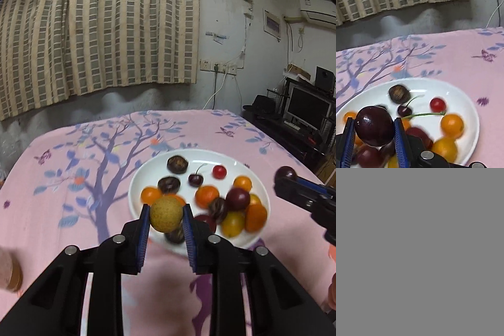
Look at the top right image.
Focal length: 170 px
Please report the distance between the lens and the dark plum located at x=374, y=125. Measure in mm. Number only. 111
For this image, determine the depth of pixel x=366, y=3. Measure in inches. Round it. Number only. 34
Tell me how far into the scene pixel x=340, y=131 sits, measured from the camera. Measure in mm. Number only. 277
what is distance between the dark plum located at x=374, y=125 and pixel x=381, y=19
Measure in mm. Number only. 1039
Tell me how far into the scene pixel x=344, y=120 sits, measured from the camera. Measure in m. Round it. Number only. 0.30
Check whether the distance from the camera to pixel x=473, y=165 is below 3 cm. No.
